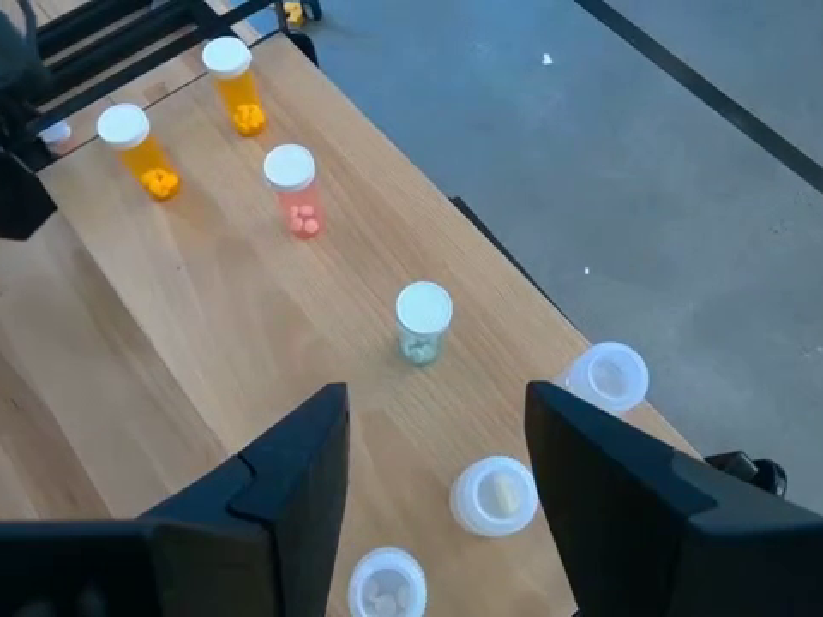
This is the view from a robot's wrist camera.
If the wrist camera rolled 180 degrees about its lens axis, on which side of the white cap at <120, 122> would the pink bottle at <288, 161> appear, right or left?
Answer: Left
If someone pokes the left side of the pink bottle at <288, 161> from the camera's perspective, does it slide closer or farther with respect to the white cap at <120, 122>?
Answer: Farther
